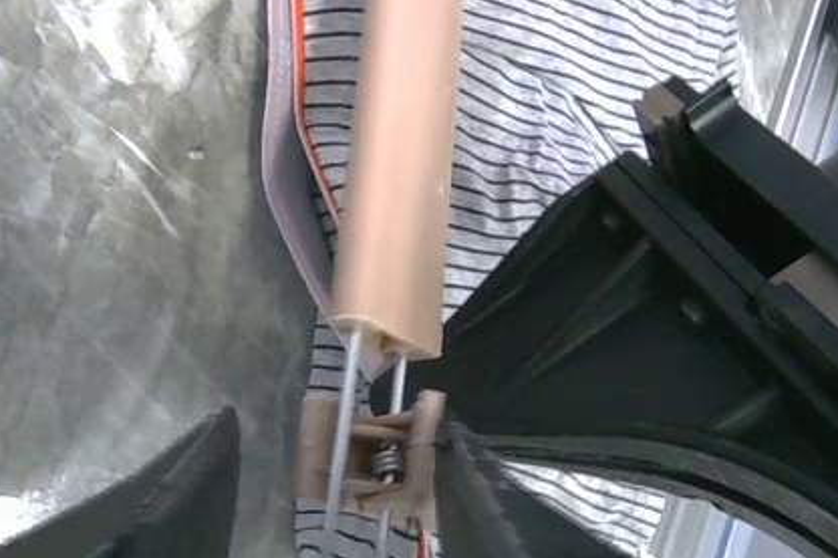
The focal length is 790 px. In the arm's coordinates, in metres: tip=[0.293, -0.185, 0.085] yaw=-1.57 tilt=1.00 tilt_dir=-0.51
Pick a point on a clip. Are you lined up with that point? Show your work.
Clip: at (377, 458)
Spot straight below the gripper: (291, 423)
Gap right in the picture: about 0.019 m
Gap up in the picture: about -0.008 m
Picture right, in the arm's axes = (cos(yaw), sin(yaw)) = (cos(-1.57), sin(-1.57)) = (0.001, -1.000)
Picture up, in the arm's axes = (-sin(yaw), cos(yaw)) = (1.000, 0.001)
Move = gap right * picture right + gap up * picture up = 0.019 * (0.001, -1.000) + (-0.008) * (1.000, 0.001) = (-0.008, -0.019) m
Goal = tip + move = (0.293, -0.185) + (-0.008, -0.019) = (0.285, -0.204) m
Distance to move = sqrt((-0.008)^2 + (-0.019)^2) = 0.021 m
Lined up (within 0.02 m)? 0.021 >= 0.02, so no
